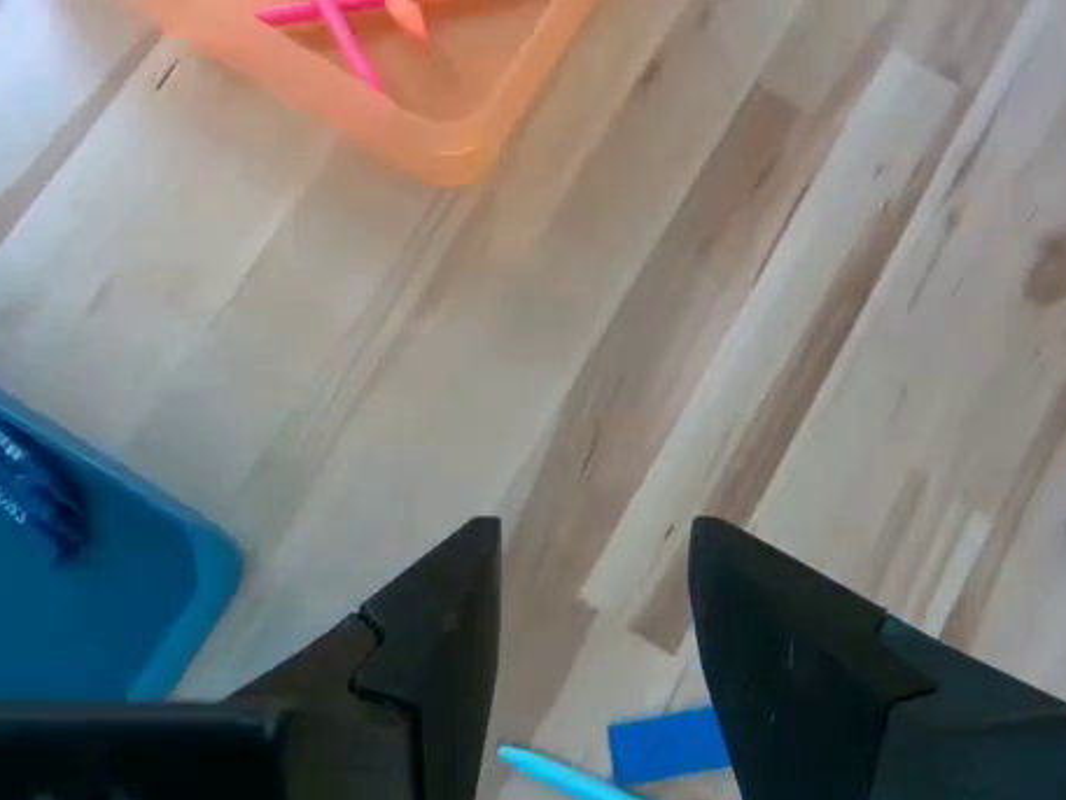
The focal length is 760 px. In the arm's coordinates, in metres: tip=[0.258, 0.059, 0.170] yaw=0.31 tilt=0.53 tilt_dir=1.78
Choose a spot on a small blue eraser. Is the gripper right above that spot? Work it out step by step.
Small blue eraser: pixel (672, 745)
Spot straight below the gripper: (540, 560)
Offset right in the image ~ 0.049 m
Offset up in the image ~ -0.069 m
Image right, in the arm's axes = (cos(yaw), sin(yaw)) = (cos(0.31), sin(0.31)) = (0.952, 0.305)
Image up, in the arm's axes = (-sin(yaw), cos(yaw)) = (-0.305, 0.952)
Move = offset right * image right + offset up * image up = 0.049 * (0.952, 0.305) + (-0.069) * (-0.305, 0.952) = (0.068, -0.051) m
Target = tip + move = (0.258, 0.059) + (0.068, -0.051) = (0.326, 0.008) m
Distance to move = sqrt(0.068**2 + (-0.051)**2) = 0.085 m
Lined up (within 0.02 m)? 0.085 >= 0.02, so no
